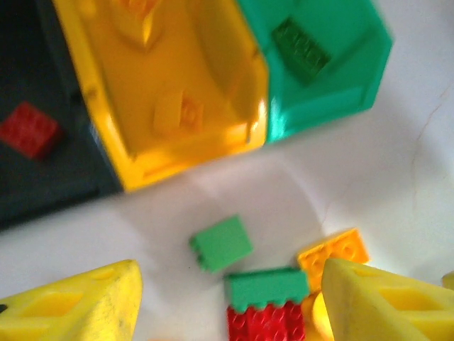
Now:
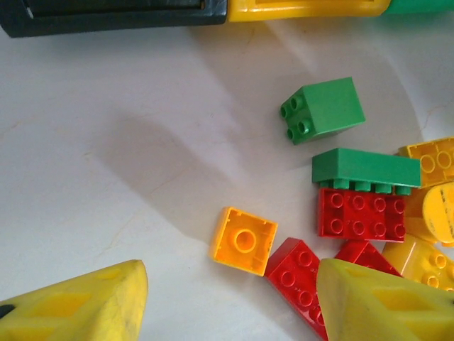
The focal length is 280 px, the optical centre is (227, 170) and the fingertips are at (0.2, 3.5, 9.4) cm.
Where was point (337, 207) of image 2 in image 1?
[239, 328]
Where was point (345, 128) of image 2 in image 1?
[237, 259]
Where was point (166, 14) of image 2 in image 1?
[80, 197]
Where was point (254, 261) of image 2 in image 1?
out of view
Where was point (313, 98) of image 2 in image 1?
[206, 240]
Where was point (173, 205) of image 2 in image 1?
out of view
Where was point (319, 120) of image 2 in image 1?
[213, 258]
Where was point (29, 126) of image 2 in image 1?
out of view
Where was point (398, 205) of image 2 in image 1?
[294, 311]
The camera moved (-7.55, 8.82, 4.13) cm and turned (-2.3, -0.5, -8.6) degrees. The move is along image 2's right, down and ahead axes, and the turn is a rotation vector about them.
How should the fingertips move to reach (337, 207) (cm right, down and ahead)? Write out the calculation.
In image 1: (239, 328)
Lens distortion: small
Corrected for the turn = (239, 328) rotated by (2.3, 0.5, 8.6) degrees = (219, 314)
Parallax in x = 219 - 337 = -118 px
Pixels from centre = 219 - 227 = -8 px
Depth = (focal length * move right - pixels from centre * move ahead) / parallax = (280 * (-7.55) - (-8) * 4.13) / (-118) = (-2114 - (-33.04)) / (-118) = -2080.96 / (-118) = 17.6 cm
Right of the camera = (x - centre x) * depth / focal length = (337 - 227) * 17.6 / 280 = 6.9 cm
Down from the camera = (y - centre y) * depth / focal length = (207 - 170) * 17.6 / 280 = 2.3 cm
From the fingertips = (right, down, depth) - fingertips = (6.9, 2.3, 17.6) - (0.2, 3.5, 9.4) = (6.7, -1.2, 8.2) cm
Is that point where the fingertips would close? no
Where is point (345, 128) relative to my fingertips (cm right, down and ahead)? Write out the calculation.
In image 1: (237, 259)
Lens distortion: small
Corrected for the turn = (237, 259) rotated by (2.3, 0.5, 8.6) degrees = (227, 247)
Parallax in y = 247 - 128 = 119 px
Pixels from centre = 247 - 170 = 77 px
Depth = (focal length * move down - pixels from centre * move ahead) / parallax = (280 * 8.82 - 77 * 4.13) / 119 = (2469.6 - 318.01) / 119 = 2151.59 / 119 = 18.1 cm
Right of the camera = (x - centre x) * depth / focal length = (345 - 227) * 18.1 / 280 = 7.6 cm
Down from the camera = (y - centre y) * depth / focal length = (128 - 170) * 18.1 / 280 = -2.7 cm
From the fingertips = (right, down, depth) - fingertips = (7.6, -2.7, 18.1) - (0.2, 3.5, 9.4) = (7.4, -6.2, 8.7) cm
Is that point where the fingertips would close? no
